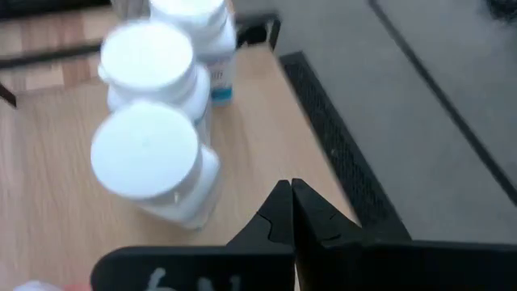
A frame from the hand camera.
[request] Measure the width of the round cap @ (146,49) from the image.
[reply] 39 mm
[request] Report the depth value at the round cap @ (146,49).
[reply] 115 mm
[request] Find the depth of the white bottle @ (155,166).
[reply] 98 mm
